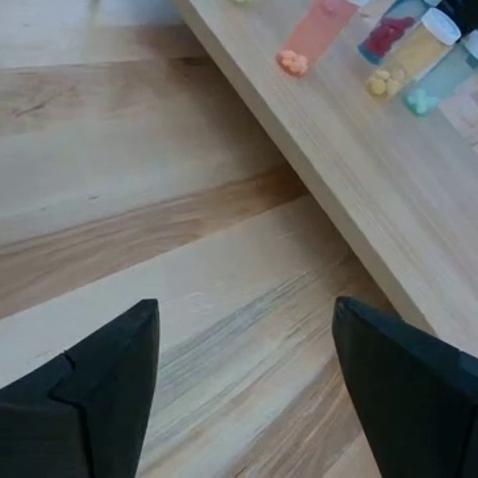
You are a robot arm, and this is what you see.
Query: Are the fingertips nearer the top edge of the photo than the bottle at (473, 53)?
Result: no
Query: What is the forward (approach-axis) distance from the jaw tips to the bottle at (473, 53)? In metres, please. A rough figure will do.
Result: around 0.22 m
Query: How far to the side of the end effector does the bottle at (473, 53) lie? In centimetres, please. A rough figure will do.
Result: 17 cm right
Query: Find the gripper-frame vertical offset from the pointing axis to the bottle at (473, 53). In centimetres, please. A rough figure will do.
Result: 8 cm up
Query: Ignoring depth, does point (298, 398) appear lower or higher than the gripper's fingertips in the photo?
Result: lower
